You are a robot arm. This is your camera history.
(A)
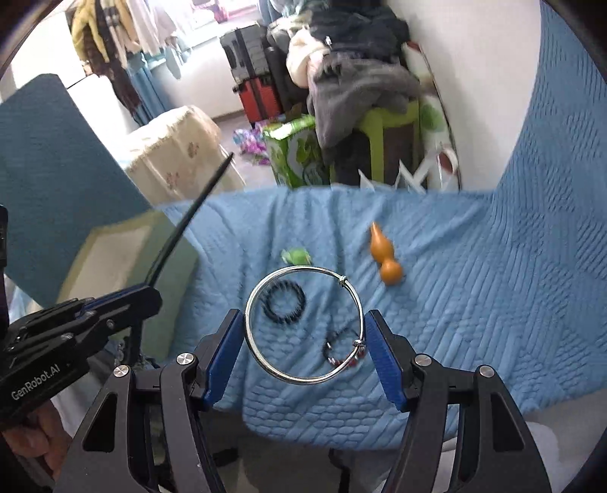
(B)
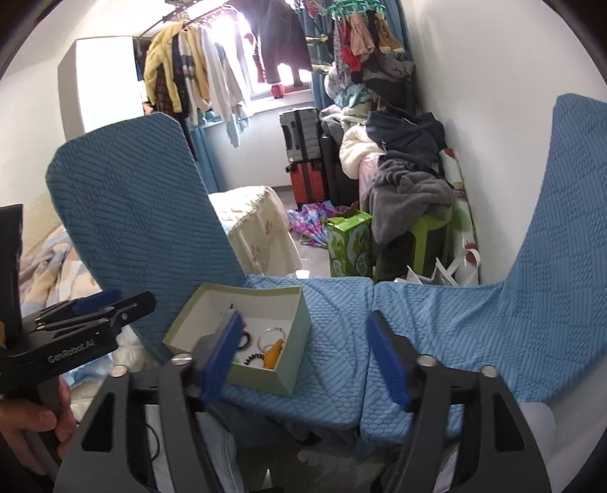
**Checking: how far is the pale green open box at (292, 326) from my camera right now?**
Around 36.4 cm

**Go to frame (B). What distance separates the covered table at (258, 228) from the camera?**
Around 83.0 cm

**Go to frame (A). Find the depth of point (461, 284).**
Around 24.1 cm

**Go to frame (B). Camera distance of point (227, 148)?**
Around 226.9 cm

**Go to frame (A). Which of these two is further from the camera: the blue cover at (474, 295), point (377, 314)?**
The blue cover at (474, 295)

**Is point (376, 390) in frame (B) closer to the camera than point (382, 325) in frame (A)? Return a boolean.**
False

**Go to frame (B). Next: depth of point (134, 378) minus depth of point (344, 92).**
Around -126.3 cm

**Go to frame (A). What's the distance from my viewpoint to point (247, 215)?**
Around 37.8 cm

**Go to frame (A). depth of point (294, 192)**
Around 38.5 cm

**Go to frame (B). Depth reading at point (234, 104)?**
Around 127.4 cm

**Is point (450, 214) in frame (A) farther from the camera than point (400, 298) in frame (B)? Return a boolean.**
False

